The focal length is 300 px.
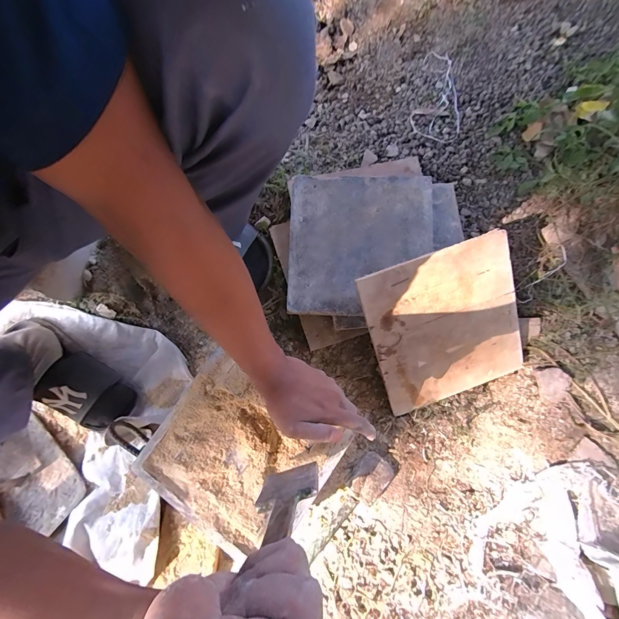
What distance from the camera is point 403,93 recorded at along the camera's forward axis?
2.017ft

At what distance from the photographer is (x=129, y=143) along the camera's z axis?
0.174m

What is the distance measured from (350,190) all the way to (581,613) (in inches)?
29.79

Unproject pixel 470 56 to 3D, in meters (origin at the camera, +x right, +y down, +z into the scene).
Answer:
(0.327, -0.512, 0.604)

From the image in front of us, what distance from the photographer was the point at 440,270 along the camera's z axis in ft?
1.502

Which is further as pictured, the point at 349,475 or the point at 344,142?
the point at 344,142

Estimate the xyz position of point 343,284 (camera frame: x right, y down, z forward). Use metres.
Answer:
(0.057, -0.042, 0.500)

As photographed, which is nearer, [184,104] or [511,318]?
[184,104]

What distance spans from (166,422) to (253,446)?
5.06 inches

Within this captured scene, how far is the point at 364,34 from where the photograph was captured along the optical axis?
651mm

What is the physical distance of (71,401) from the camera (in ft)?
1.605

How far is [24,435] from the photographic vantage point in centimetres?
54.9

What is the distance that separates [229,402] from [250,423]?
43 mm

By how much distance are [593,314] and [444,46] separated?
0.597 meters

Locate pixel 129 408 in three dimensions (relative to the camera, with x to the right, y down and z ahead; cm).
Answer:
(-31.3, 17.3, 52.0)

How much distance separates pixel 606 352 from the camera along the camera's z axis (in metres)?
0.523

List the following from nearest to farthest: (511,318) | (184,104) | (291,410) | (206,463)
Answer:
(184,104), (291,410), (206,463), (511,318)

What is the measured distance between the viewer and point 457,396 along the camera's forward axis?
1.758 feet

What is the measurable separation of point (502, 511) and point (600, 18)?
3.111ft

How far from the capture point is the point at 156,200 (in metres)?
0.193

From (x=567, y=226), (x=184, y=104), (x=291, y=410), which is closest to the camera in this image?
(x=184, y=104)

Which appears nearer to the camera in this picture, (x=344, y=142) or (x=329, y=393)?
(x=329, y=393)

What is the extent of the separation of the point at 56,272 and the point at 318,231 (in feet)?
1.507
